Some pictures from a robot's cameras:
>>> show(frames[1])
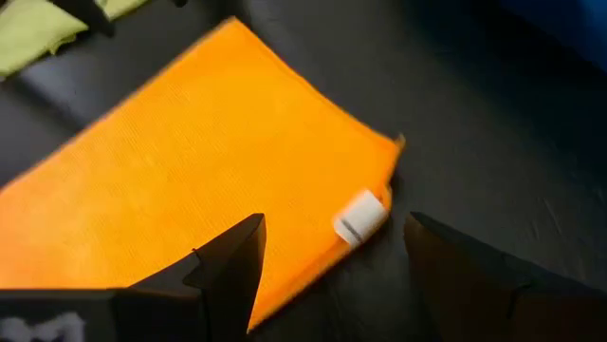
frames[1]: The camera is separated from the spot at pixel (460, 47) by 7.0 inches.
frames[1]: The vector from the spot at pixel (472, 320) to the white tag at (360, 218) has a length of 2.4 inches.
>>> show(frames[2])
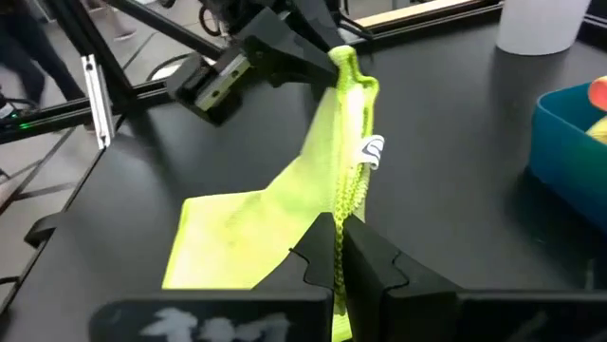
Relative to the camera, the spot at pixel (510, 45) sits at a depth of 16.9 inches.
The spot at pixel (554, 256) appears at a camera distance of 8.5 inches.
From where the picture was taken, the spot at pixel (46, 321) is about 9.9 inches away.
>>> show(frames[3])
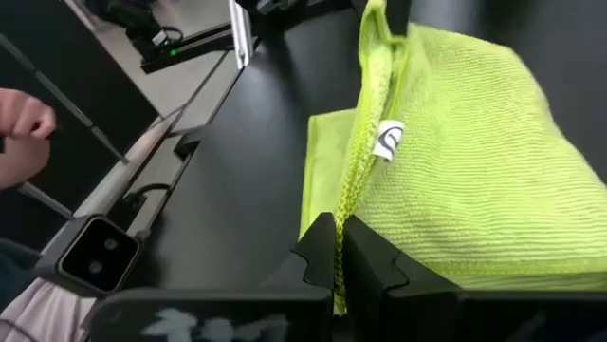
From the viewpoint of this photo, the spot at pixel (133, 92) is 96.1 inches away.
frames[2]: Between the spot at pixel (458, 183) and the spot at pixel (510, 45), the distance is 11.3 inches.
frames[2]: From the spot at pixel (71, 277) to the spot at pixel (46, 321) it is 1.5 inches.
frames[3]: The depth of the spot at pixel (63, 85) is 78.5 inches.
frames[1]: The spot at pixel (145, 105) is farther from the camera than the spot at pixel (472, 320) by 6.3 inches.
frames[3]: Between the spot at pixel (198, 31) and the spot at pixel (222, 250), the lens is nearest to the spot at pixel (222, 250).
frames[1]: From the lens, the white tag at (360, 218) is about 5.0 inches away.
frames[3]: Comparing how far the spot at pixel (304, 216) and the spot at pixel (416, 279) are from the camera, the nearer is the spot at pixel (416, 279).
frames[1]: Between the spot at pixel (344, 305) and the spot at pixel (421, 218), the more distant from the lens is the spot at pixel (344, 305).
